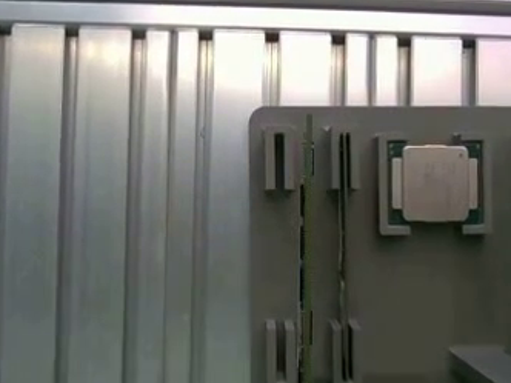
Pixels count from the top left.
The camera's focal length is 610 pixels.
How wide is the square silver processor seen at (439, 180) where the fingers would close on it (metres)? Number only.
0.039
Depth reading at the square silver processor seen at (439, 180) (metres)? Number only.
0.339
